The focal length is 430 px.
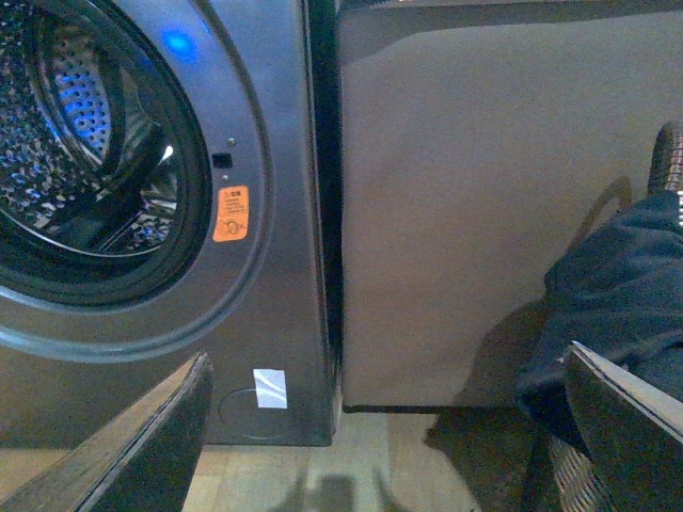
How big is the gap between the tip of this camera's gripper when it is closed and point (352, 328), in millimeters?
365

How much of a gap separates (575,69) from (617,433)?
27.4 cm

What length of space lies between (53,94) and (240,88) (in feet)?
1.818

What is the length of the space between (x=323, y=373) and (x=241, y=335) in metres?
0.105

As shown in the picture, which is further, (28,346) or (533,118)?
(28,346)

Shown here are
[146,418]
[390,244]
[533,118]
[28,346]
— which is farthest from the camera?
[28,346]

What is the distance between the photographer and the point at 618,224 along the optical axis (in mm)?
310

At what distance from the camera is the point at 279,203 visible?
0.379 metres

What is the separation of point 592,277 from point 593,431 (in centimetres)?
25.4

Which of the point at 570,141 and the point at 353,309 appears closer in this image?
the point at 570,141

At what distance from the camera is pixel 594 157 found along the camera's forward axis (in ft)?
0.999

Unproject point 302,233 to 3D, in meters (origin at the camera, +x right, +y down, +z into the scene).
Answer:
(-0.036, -0.026, 0.392)

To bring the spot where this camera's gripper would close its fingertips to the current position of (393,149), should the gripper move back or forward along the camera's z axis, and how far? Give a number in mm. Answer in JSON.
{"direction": "forward", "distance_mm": 232}

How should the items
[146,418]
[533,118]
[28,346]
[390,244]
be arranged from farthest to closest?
[28,346], [390,244], [533,118], [146,418]

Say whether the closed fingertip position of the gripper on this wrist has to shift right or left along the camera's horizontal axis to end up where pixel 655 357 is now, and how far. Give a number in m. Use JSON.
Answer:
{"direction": "right", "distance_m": 0.159}

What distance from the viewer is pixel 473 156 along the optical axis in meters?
0.318

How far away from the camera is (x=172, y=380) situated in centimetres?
8.7

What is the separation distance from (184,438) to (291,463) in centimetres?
55.3

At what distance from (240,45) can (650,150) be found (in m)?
0.307

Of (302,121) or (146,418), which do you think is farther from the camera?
(302,121)

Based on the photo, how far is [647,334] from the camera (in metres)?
0.235

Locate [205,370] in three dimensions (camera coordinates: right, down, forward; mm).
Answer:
(-31, 25, 97)

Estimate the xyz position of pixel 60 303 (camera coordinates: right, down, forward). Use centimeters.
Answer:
(-33.0, 5.0, 49.3)

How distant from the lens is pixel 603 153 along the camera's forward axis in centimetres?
30.2

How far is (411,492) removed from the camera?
554mm

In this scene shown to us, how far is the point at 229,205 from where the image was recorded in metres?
0.390

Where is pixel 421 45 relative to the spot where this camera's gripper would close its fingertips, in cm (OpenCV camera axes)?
(4.5, -16.8, 18.5)
